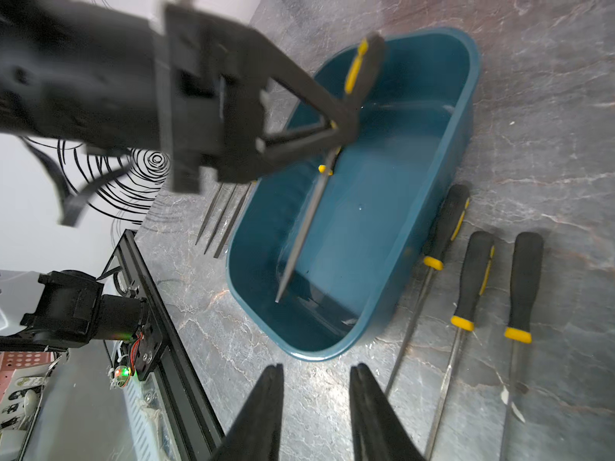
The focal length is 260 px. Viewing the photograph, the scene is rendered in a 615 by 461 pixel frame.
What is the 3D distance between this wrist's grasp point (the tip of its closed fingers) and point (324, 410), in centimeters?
14.7

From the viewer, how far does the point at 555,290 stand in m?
0.151

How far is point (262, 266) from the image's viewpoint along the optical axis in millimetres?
275

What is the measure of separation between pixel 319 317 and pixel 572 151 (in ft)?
0.720

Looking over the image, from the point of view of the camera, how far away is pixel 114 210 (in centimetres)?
65.0

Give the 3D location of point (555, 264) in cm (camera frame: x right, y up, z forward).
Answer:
(15.3, -2.0, 15.4)

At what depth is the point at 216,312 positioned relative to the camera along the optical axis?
1.127 feet

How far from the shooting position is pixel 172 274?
1.483 feet

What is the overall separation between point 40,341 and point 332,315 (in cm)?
37.6

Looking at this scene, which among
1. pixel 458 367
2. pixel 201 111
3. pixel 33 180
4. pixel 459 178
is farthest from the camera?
pixel 33 180

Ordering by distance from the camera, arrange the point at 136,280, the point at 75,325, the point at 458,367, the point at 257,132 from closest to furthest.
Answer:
1. the point at 257,132
2. the point at 458,367
3. the point at 75,325
4. the point at 136,280

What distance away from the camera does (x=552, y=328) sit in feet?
0.480

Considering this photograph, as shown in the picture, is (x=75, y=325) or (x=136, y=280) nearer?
(x=75, y=325)

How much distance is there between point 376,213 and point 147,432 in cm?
39.0

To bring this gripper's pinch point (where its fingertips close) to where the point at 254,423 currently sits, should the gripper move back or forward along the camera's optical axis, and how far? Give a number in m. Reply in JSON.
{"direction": "back", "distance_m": 0.029}

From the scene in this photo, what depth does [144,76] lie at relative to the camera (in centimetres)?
11.0

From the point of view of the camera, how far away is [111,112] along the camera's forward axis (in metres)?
0.114

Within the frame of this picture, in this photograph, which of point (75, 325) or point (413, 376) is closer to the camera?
point (413, 376)

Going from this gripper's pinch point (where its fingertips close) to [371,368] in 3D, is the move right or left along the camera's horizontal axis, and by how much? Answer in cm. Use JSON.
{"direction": "right", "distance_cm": 4.7}

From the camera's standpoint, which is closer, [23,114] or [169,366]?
[23,114]

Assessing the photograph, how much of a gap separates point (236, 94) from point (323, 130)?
0.209ft

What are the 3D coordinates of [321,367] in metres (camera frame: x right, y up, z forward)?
(0.013, -0.112, 0.227)

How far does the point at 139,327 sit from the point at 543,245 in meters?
0.515

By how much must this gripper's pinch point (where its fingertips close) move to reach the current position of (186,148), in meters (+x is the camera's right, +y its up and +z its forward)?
(-0.053, 0.081, 0.011)

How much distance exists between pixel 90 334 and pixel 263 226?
31.7 centimetres

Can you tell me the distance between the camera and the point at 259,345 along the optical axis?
27.9cm

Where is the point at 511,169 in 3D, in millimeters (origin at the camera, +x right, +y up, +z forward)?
(151, 42, 185)
